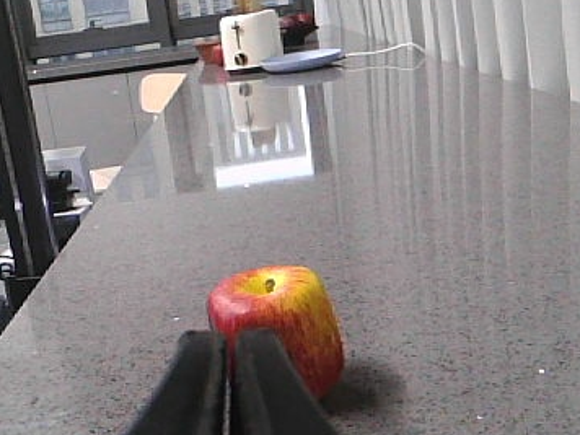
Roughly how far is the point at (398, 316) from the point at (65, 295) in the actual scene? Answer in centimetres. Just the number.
27.4

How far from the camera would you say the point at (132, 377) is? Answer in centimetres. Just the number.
47.7

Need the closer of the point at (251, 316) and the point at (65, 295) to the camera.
point at (251, 316)

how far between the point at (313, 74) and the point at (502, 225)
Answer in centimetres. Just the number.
144.1

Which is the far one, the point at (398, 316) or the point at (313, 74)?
point at (313, 74)

